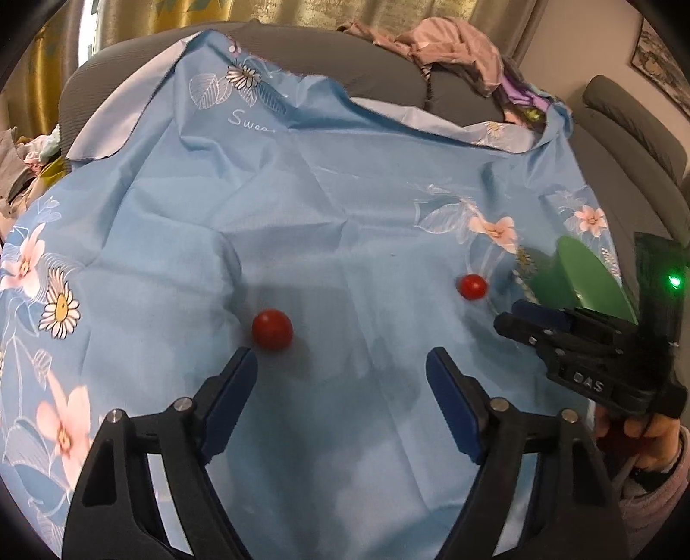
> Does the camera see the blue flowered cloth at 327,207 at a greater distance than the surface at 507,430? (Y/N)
Y
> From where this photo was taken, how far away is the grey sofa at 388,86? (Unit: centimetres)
~41.8 centimetres
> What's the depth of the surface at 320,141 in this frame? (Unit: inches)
~14.7 inches
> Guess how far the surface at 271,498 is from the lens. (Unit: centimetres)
~11.0 centimetres
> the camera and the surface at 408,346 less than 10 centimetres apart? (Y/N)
N
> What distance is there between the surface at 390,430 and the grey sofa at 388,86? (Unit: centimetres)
~55.7 centimetres
